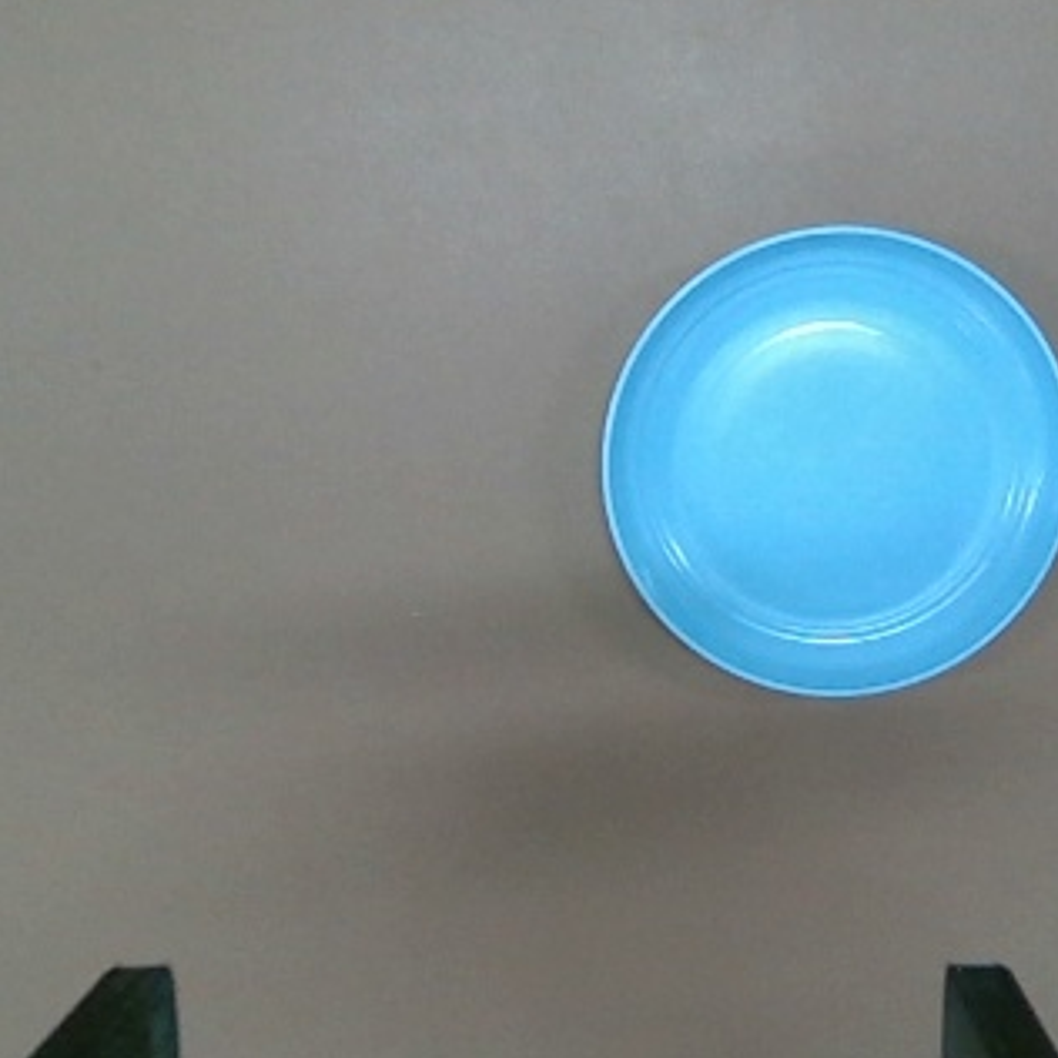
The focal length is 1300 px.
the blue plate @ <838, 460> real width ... 20 centimeters
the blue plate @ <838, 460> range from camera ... 56 centimeters
